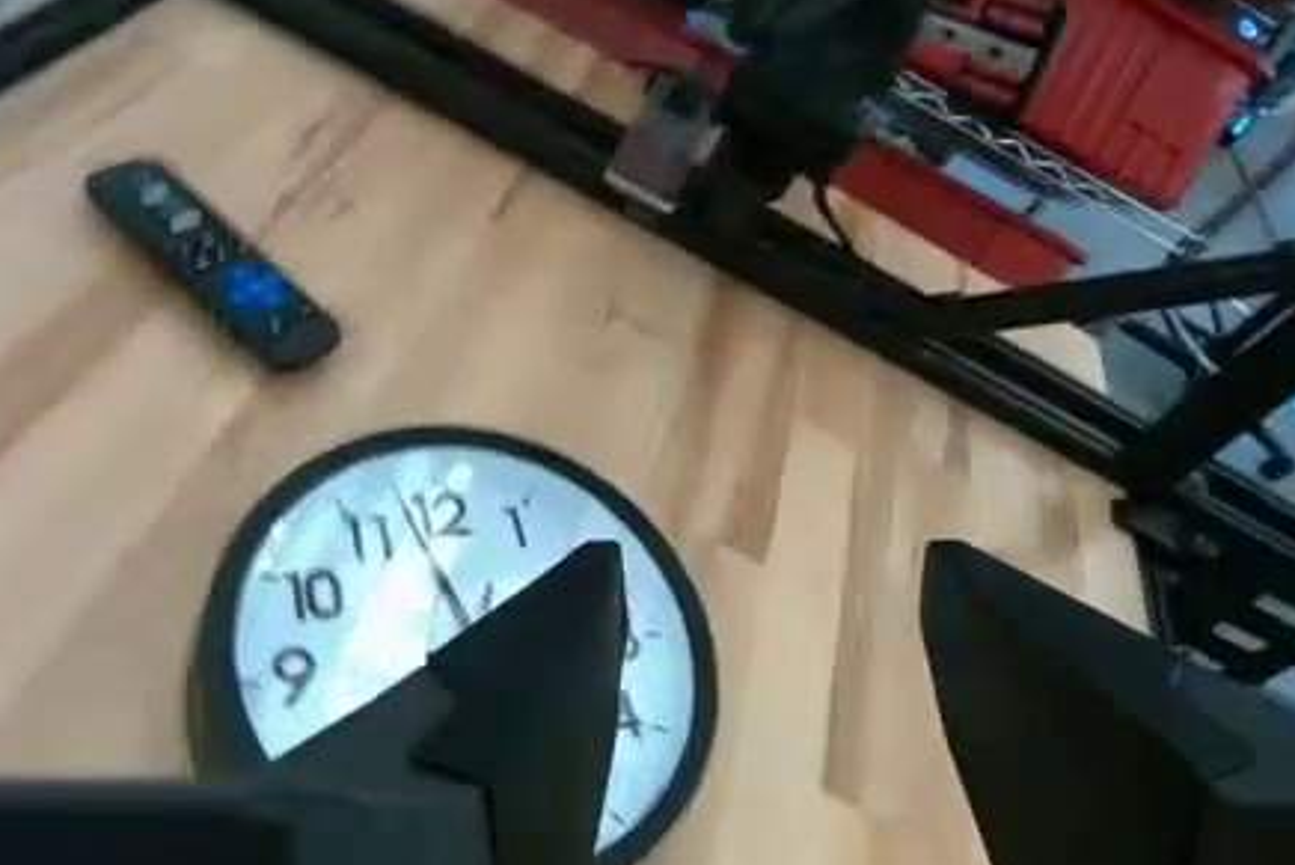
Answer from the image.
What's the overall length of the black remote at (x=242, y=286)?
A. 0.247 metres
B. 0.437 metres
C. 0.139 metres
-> C.
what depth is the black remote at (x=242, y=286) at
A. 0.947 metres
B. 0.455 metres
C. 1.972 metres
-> B.
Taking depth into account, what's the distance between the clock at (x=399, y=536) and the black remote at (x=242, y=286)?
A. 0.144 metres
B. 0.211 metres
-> A.
